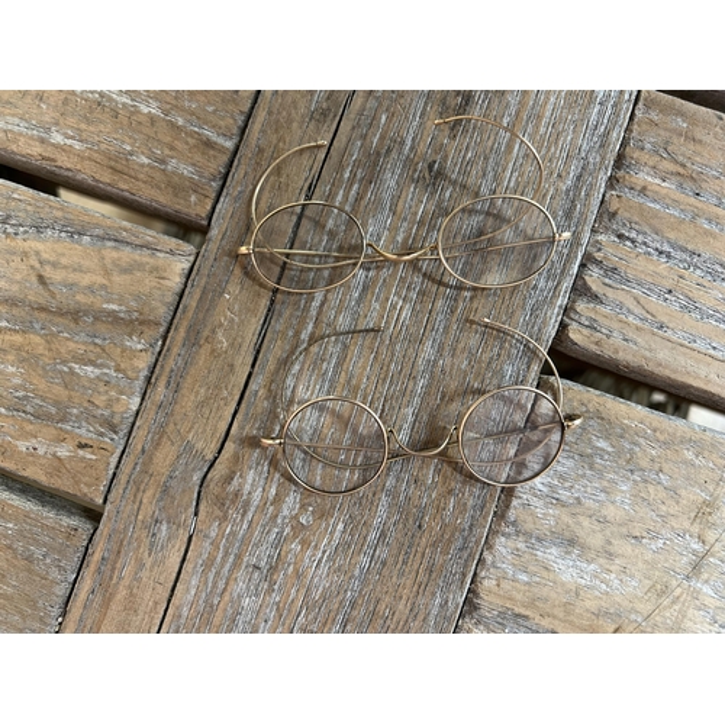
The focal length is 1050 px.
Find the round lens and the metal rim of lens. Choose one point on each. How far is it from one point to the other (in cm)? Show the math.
Round lens: pixel (496, 241), depth ≈ 37.5 cm
Metal rim of lens: pixel (498, 231), depth ≈ 37.4 cm
Offset across the image ≈ 0.4 cm
Depth offset = 37.5 - 37.4 = 0.1 cm
Total distance = sqrt(offset across the image^2 + depth offset^2) = sqrt(0.4^2 + 0.1^2) = 0.4 cm
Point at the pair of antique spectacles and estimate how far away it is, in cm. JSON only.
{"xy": [458, 241], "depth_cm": 37.3}
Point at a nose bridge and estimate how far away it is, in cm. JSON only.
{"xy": [424, 450], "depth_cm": 37.4}
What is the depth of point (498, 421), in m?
0.374
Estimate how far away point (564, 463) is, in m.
0.376
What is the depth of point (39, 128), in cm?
37.5
